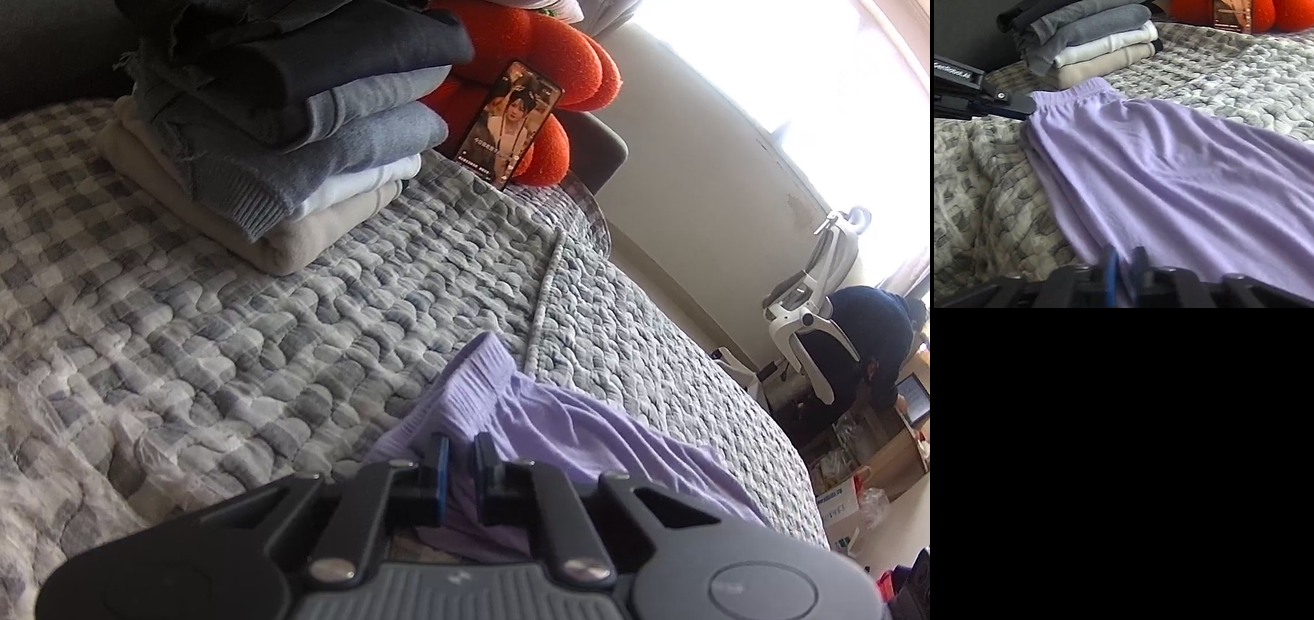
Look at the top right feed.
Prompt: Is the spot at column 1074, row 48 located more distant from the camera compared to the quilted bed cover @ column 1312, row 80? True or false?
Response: true

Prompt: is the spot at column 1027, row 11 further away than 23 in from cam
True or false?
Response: false

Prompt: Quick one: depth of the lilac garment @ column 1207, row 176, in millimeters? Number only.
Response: 185

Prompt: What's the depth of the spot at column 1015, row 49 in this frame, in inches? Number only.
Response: 24.7

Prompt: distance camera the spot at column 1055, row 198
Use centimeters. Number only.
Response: 19.2

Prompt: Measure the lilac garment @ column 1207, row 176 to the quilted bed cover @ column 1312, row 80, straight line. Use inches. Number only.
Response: 7.7

